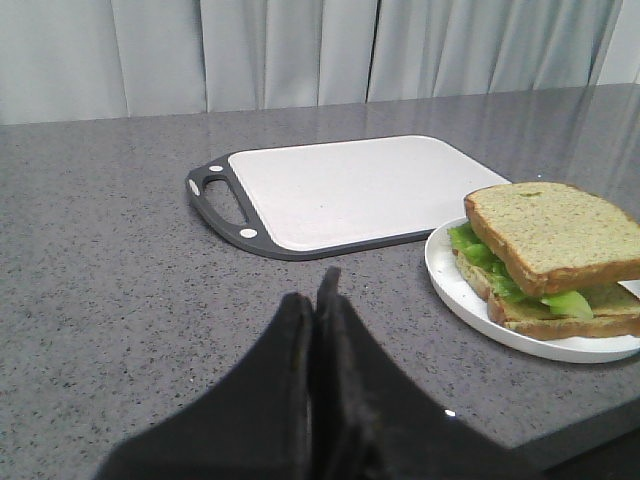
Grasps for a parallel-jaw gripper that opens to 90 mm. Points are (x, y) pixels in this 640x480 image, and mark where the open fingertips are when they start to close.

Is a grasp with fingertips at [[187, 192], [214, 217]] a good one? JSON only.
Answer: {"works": false, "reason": "too_narrow"}

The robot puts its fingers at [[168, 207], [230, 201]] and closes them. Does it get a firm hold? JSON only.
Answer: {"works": true}

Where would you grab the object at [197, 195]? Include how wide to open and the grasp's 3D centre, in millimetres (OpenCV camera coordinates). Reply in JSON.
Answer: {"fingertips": [[176, 201], [214, 196]], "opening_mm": 37, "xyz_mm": [-124, -19, 490]}

